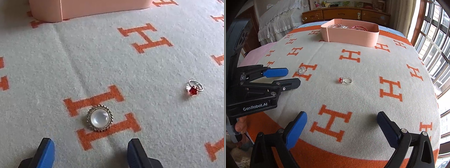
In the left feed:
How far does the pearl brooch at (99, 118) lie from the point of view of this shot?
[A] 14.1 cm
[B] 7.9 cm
A
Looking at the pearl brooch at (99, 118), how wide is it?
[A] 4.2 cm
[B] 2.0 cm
B
